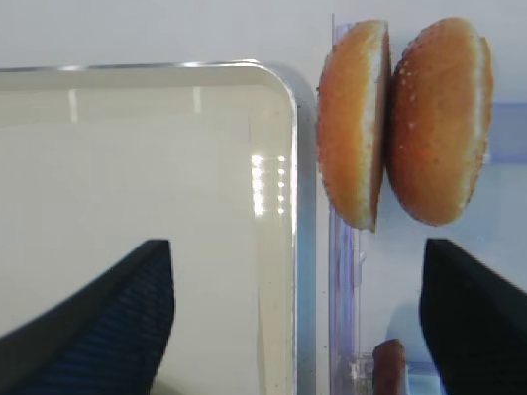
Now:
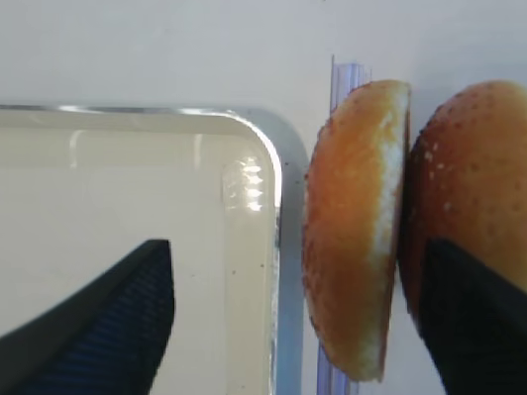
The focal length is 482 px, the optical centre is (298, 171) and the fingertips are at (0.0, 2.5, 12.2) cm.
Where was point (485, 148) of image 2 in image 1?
[436, 55]
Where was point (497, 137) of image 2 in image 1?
[444, 47]
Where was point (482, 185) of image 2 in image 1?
[434, 78]
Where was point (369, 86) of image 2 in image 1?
[359, 23]
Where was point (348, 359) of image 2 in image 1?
[349, 201]
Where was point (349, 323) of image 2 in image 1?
[348, 171]
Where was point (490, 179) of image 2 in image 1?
[439, 73]
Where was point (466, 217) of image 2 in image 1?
[424, 100]
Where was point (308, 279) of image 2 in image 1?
[321, 153]
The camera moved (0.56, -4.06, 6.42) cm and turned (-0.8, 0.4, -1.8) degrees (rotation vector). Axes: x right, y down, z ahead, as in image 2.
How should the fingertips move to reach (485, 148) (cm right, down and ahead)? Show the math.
Same point in image 1: (436, 55)
Lens distortion: small
Corrected for the turn = (436, 55) rotated by (0.8, -0.4, 1.8) degrees = (437, 52)
Shift in y = 52 - 148 = -96 px
Pixels from centre = 52 - 171 = -119 px
Depth = (focal length · move down - pixels from centre · move ahead) / shift = (482 · (-4.06) - (-119) · 6.42) / (-96) = (-1956.92 - (-763.98)) / (-96) = -1192.94 / (-96) = 12.4 cm
Right of the camera = (x - centre x) · depth / focal length = (485 - 298) · 12.4 / 482 = 4.8 cm
Down from the camera = (y - centre y) · depth / focal length = (148 - 171) · 12.4 / 482 = -0.6 cm
Offset = (right, down, depth) - fingertips = (4.8, -0.6, 12.4) - (0.0, 2.5, 12.2) = (4.8, -3.1, 0.2) cm
Between the fingers? no
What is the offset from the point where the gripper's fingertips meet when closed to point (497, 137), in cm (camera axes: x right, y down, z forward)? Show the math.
Same point in image 1: (444, 47)
Lens distortion: small
Corrected for the turn = (444, 47) rotated by (0.8, -0.4, 1.8) degrees = (445, 45)
Shift in y = 45 - 137 = -92 px
Pixels from centre = 45 - 171 = -126 px
Depth = (focal length · move down - pixels from centre · move ahead) / shift = (482 · (-4.06) - (-126) · 6.42) / (-92) = (-1956.92 - (-808.92)) / (-92) = -1148 / (-92) = 12.5 cm
Right of the camera = (x - centre x) · depth / focal length = (497 - 298) · 12.5 / 482 = 5.2 cm
Down from the camera = (y - centre y) · depth / focal length = (137 - 171) · 12.5 / 482 = -0.9 cm
Offset = (right, down, depth) - fingertips = (5.2, -0.9, 12.5) - (0.0, 2.5, 12.2) = (5.2, -3.4, 0.3) cm
Between the fingers? no
